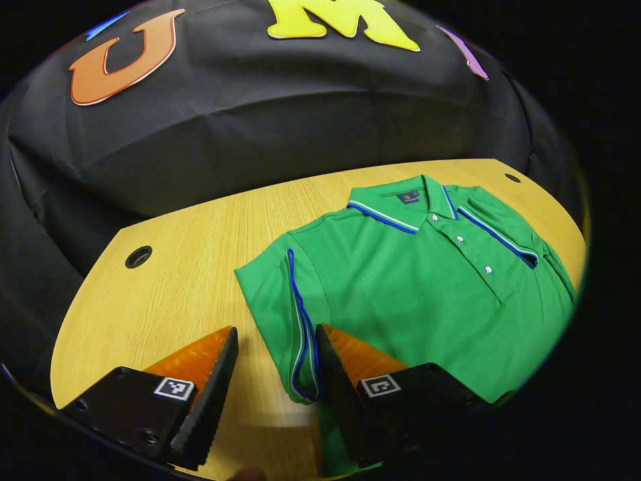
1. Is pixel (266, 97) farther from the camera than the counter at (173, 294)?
Yep
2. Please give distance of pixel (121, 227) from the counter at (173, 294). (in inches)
About 14.0 in
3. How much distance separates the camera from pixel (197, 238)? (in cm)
About 25.7 cm
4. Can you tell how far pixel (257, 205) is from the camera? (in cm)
About 31.6 cm
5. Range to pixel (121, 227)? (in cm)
About 33.1 cm
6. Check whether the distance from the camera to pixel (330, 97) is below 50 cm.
Yep
